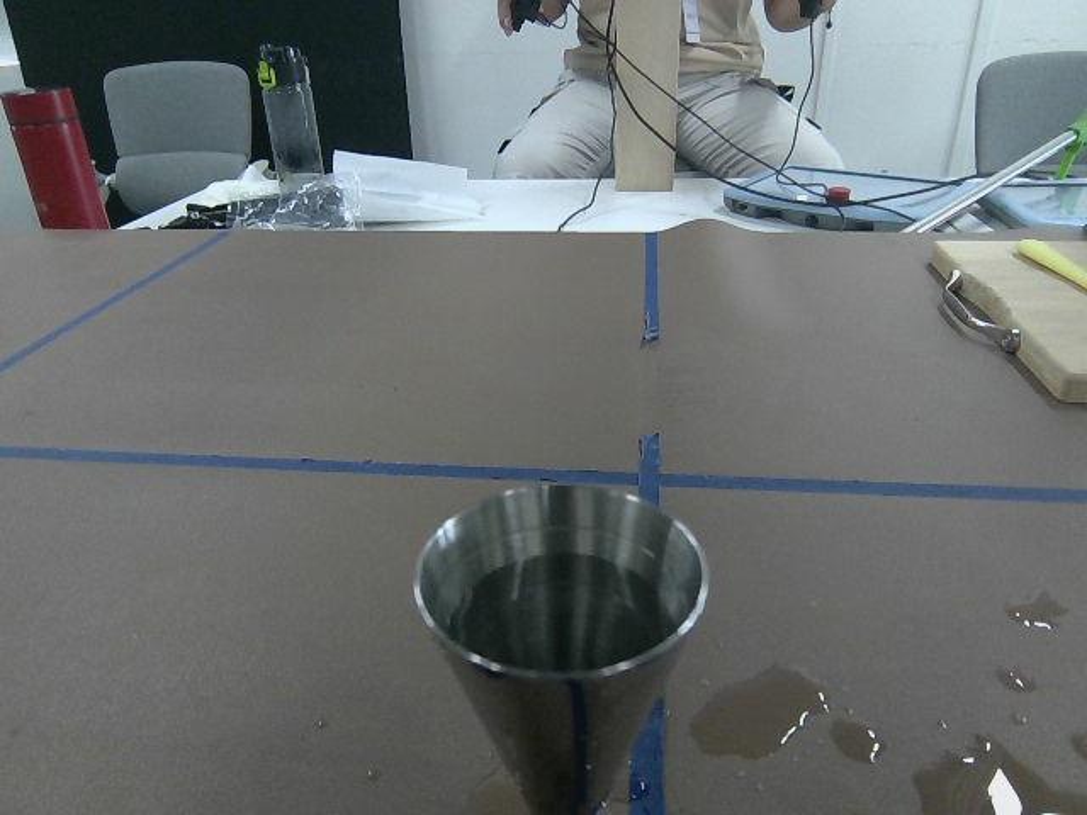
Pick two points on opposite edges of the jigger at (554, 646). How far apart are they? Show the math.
Actual size ~ 4.3 cm
Opposite edges: (468, 695), (703, 563)
Apparent size = sqrt((703 - 468)**2 + (695 - 563)**2) = 270 px
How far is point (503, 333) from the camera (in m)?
0.517
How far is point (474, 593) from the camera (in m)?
0.147
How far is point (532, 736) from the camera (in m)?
0.126
